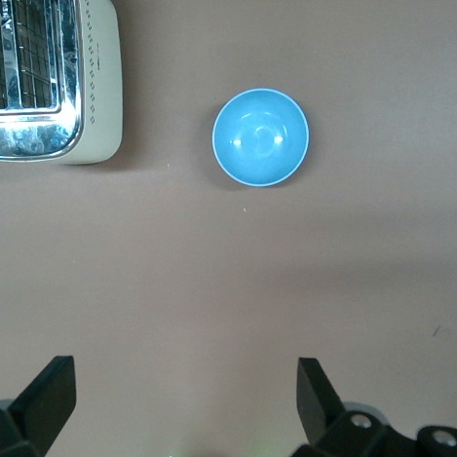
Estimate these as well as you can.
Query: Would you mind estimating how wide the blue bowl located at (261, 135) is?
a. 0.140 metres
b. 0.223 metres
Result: a
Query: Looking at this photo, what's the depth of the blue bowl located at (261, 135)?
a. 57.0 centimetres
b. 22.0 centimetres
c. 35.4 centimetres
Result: a
